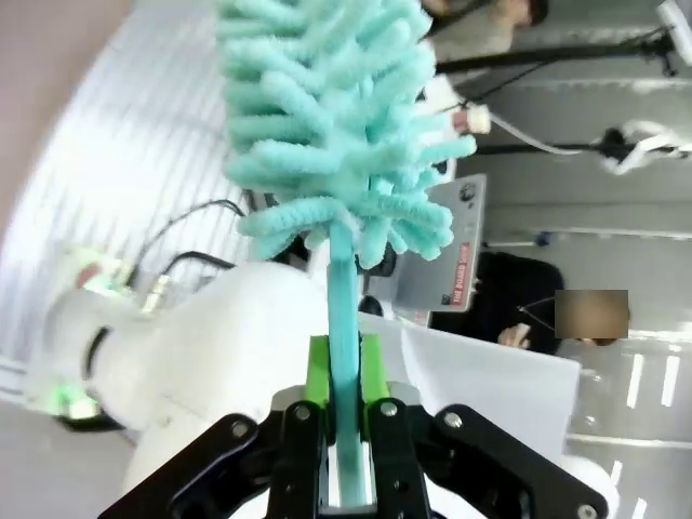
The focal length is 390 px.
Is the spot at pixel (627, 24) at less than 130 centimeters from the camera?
No.

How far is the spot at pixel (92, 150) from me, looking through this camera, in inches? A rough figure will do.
18

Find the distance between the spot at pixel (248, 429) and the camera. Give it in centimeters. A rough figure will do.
10

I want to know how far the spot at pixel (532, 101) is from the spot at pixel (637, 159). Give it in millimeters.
1943

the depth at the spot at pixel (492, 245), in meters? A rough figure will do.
2.49

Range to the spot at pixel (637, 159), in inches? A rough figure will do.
36

